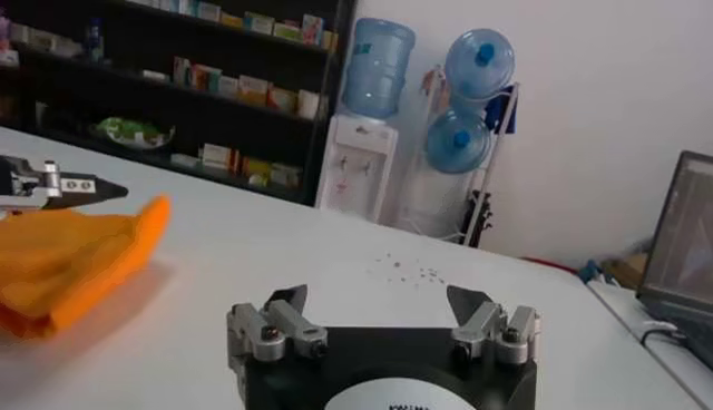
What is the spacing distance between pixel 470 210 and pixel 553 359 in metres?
1.596

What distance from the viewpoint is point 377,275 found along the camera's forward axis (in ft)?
1.666

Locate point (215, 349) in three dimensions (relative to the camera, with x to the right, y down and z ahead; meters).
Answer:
(-0.128, 0.125, 0.319)

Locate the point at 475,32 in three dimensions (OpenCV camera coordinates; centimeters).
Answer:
(45.0, -68.3, 142.8)

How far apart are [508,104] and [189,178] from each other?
129.4 cm

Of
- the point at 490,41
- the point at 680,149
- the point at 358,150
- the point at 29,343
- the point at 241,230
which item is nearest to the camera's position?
the point at 29,343

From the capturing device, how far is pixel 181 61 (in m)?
1.875

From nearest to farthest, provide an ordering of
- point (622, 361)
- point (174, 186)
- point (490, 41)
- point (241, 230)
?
point (622, 361)
point (241, 230)
point (174, 186)
point (490, 41)

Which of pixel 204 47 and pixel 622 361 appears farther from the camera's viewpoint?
pixel 204 47

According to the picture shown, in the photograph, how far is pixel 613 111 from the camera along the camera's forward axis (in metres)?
1.796

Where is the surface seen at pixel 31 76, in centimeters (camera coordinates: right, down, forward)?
(-151.8, -60.0, 167.3)

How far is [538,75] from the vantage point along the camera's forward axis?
178.4cm

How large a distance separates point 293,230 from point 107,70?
174.0 centimetres

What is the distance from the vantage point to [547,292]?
580 mm

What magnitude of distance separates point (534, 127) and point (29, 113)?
2.450 m

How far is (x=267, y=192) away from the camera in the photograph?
1.787 meters

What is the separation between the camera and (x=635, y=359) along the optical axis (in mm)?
450

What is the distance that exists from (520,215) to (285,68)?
1476mm

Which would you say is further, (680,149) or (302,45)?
(680,149)

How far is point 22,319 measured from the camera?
284 millimetres

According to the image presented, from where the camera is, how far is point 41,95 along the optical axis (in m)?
2.010

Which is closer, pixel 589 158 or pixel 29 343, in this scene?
pixel 29 343

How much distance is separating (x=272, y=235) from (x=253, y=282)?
134 mm
